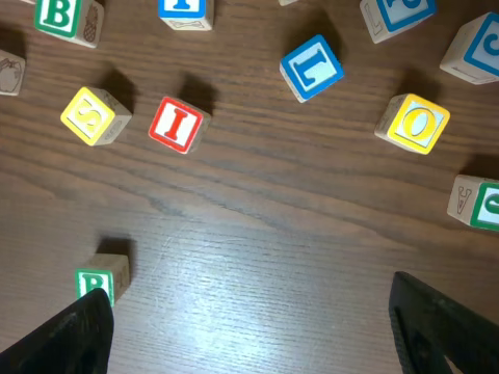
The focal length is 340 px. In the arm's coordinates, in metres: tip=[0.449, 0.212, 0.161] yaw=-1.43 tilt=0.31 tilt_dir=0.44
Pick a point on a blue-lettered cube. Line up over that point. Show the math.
Blue-lettered cube: at (311, 69)
Where the gripper would land: (261, 202)
Gap right in the image: about 0.031 m
Gap up in the image: about 0.092 m
Image right, in the arm's axes = (cos(yaw), sin(yaw)) = (cos(-1.43), sin(-1.43)) = (0.140, -0.990)
Image up, in the arm's axes = (-sin(yaw), cos(yaw)) = (0.990, 0.140)
Move = gap right * image right + gap up * image up = 0.031 * (0.140, -0.990) + 0.092 * (0.990, 0.140) = (0.095, -0.018) m
New position = tip + move = (0.449, 0.212) + (0.095, -0.018) = (0.544, 0.194) m
Length of the move = sqrt(0.095^2 + (-0.018)^2) = 0.097 m
Lined up already (within 0.02 m)? 0.097 >= 0.02, so no
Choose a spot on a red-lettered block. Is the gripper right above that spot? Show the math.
Red-lettered block: at (179, 126)
Where the gripper would land: (261, 202)
Gap right in the image: about -0.054 m
Gap up in the image: about 0.056 m
Image right, in the arm's axes = (cos(yaw), sin(yaw)) = (cos(-1.43), sin(-1.43)) = (0.140, -0.990)
Image up, in the arm's axes = (-sin(yaw), cos(yaw)) = (0.990, 0.140)
Move = gap right * image right + gap up * image up = -0.054 * (0.140, -0.990) + 0.056 * (0.990, 0.140) = (0.048, 0.061) m
New position = tip + move = (0.449, 0.212) + (0.048, 0.061) = (0.497, 0.273) m
Length of the move = sqrt(0.048^2 + 0.061^2) = 0.078 m
Lined up (within 0.02 m)? 0.078 >= 0.02, so no
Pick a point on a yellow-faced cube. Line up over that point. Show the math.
Yellow-faced cube: at (415, 118)
Where the gripper would land: (261, 202)
Gap right in the image: about 0.097 m
Gap up in the image: about 0.061 m
Image right, in the arm's axes = (cos(yaw), sin(yaw)) = (cos(-1.43), sin(-1.43)) = (0.140, -0.990)
Image up, in the arm's axes = (-sin(yaw), cos(yaw)) = (0.990, 0.140)
Move = gap right * image right + gap up * image up = 0.097 * (0.140, -0.990) + 0.061 * (0.990, 0.140) = (0.074, -0.087) m
New position = tip + move = (0.449, 0.212) + (0.074, -0.087) = (0.523, 0.125) m
Length of the move = sqrt(0.074^2 + (-0.087)^2) = 0.114 m
Lined up already (within 0.02 m)? 0.114 >= 0.02, so no
